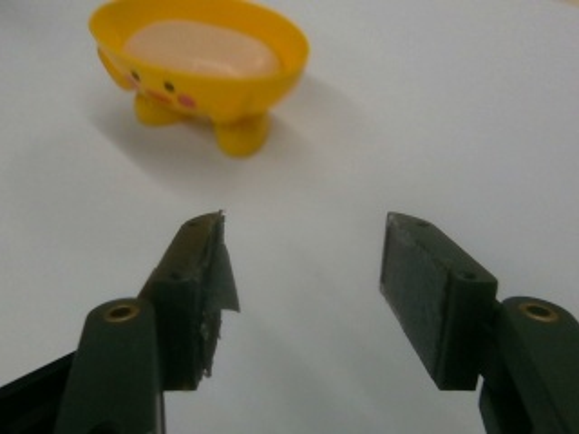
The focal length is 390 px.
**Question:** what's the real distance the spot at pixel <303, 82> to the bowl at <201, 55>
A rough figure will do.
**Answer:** 7 cm

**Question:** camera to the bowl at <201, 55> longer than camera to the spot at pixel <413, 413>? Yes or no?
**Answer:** yes

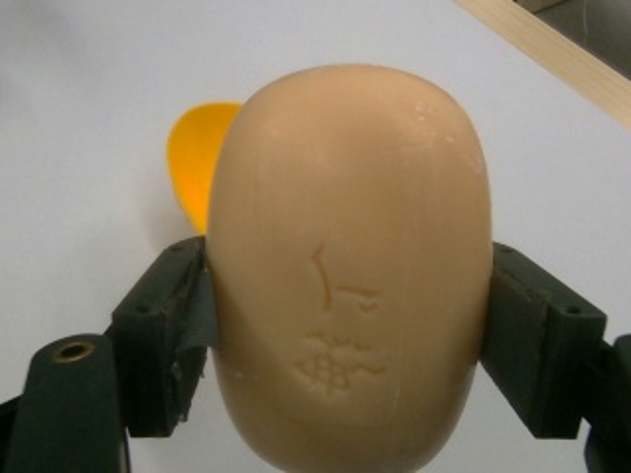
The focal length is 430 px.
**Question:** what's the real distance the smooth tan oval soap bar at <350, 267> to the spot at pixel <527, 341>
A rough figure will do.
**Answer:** 3 cm

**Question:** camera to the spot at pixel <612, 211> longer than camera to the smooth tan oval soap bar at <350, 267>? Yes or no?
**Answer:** yes

